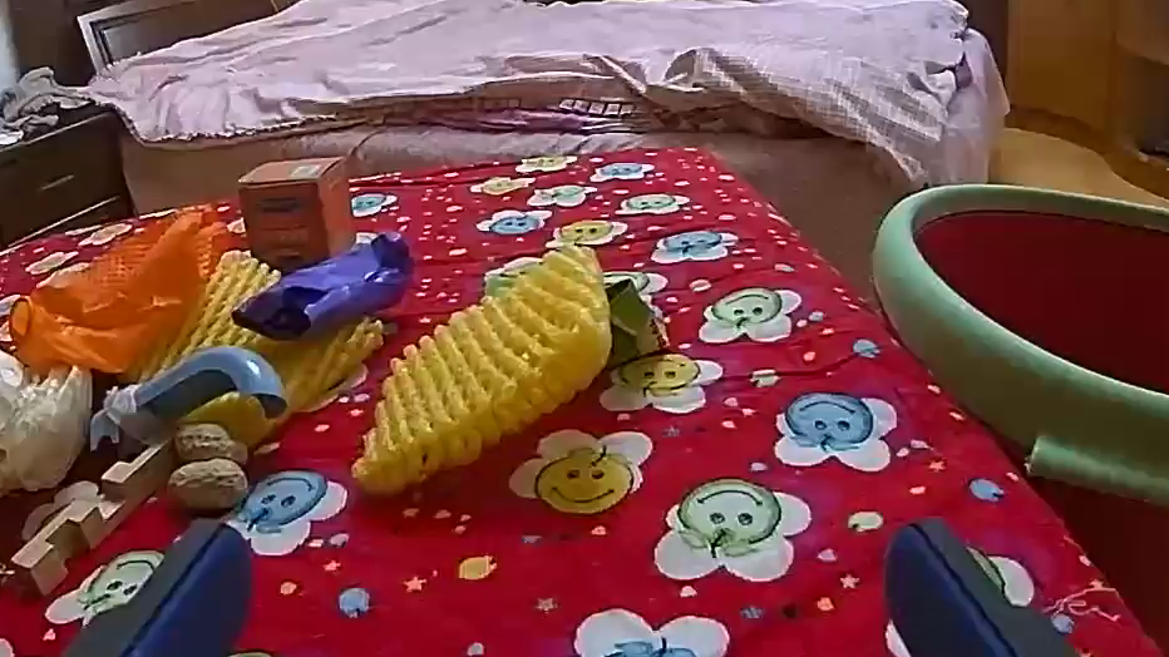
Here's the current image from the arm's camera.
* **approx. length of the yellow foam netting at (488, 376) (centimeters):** 8.1
